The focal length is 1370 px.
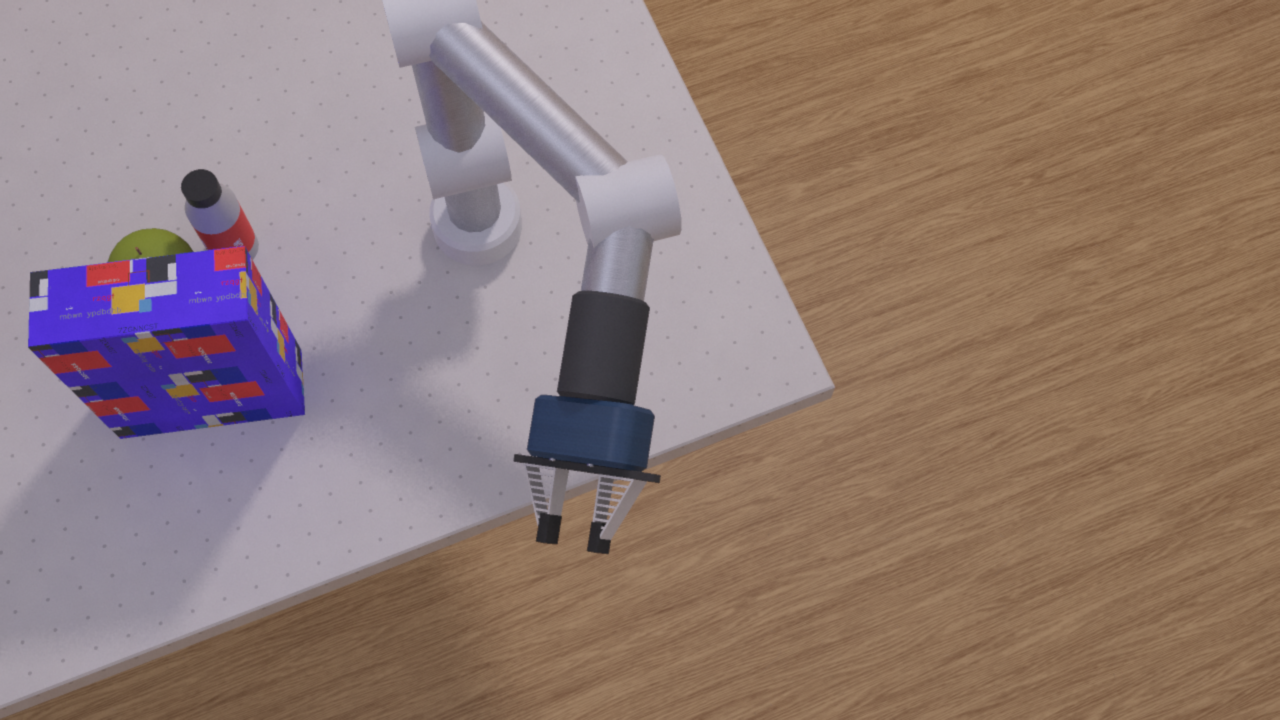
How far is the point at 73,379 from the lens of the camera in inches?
40.79

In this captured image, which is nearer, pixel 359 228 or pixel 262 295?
pixel 262 295

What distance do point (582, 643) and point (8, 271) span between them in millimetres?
1077

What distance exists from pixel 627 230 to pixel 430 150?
203mm

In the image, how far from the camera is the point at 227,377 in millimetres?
1074

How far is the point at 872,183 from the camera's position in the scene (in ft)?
7.72

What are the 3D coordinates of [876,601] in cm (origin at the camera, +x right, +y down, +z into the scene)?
(35.8, 36.5, 207.5)

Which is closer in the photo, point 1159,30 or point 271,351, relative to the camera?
point 271,351

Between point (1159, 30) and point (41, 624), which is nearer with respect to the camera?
point (41, 624)

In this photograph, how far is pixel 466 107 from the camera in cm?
106.7

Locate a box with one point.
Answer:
(168, 341)

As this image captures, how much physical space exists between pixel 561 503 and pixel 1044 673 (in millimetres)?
1278

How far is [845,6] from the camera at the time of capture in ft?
8.19

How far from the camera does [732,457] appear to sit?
216.0 centimetres

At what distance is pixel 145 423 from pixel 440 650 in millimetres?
985

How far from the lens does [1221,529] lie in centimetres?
212.7

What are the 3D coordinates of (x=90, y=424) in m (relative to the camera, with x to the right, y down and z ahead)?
(-0.466, 0.055, 1.163)

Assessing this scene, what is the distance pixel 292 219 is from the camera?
1241mm
